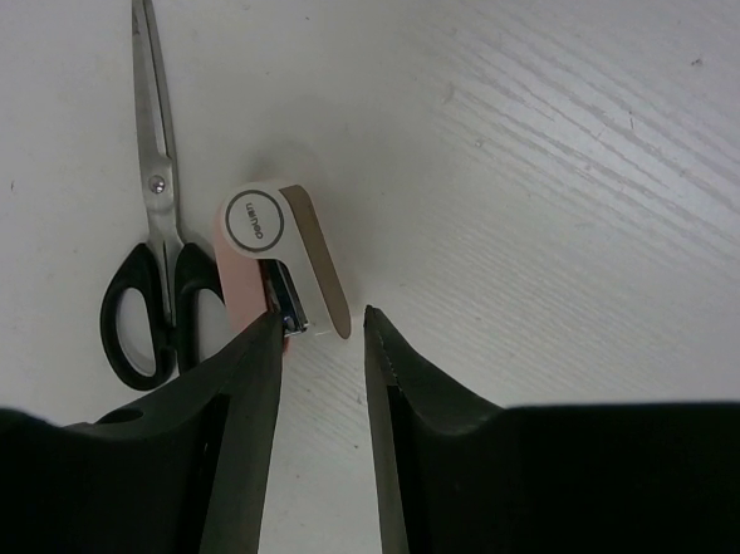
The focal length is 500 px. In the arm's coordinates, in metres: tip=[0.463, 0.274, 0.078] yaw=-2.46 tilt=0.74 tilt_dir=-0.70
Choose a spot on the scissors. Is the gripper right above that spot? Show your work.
Scissors: pixel (166, 268)
Spot straight below the gripper: (339, 299)
Offset right in the image ≈ -0.073 m
Offset up in the image ≈ 0.008 m
Image right, in the arm's axes = (cos(yaw), sin(yaw)) = (cos(-2.46), sin(-2.46)) = (-0.777, -0.630)
Image up, in the arm's axes = (-sin(yaw), cos(yaw)) = (0.630, -0.777)
Move = offset right × image right + offset up × image up = -0.073 × (-0.777, -0.630) + 0.008 × (0.630, -0.777) = (0.062, 0.040) m
Target = tip + move = (0.463, 0.274) + (0.062, 0.040) = (0.525, 0.314) m
Distance to move = √(0.062² + 0.040²) = 0.074 m
Lined up (within 0.02 m)? 0.074 ≥ 0.02, so no
